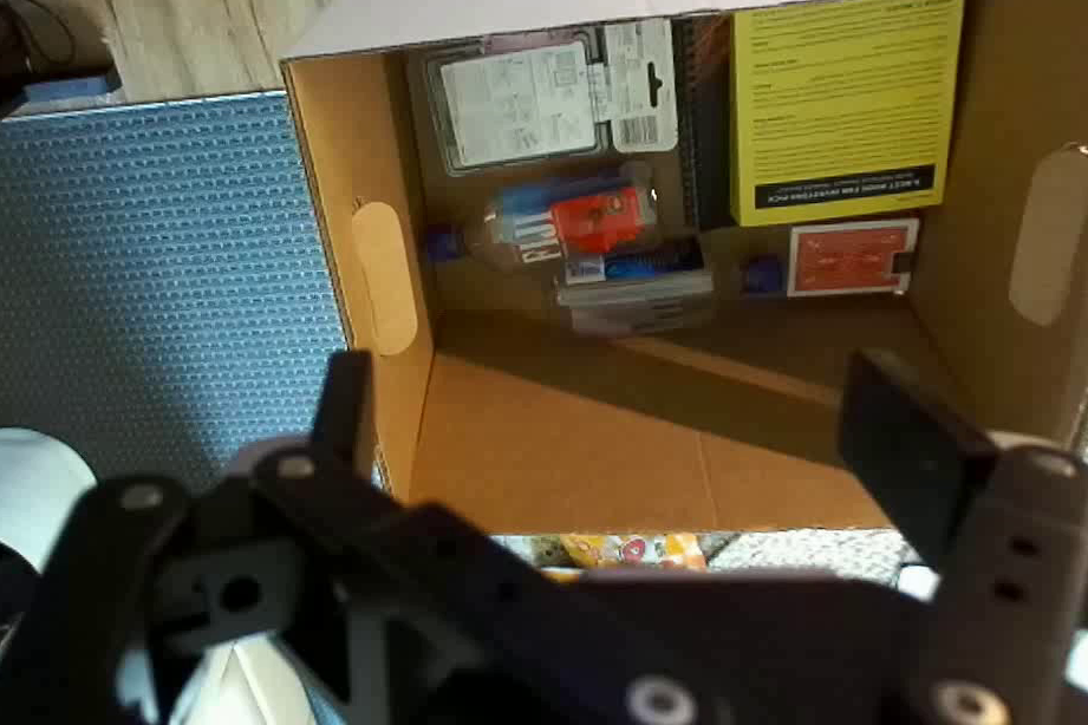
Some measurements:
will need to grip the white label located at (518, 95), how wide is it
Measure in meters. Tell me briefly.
Around 0.096 m, I'd say.

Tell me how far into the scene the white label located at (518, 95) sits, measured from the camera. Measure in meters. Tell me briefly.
0.584 m.

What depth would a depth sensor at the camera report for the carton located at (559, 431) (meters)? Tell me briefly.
Roughly 0.586 m.

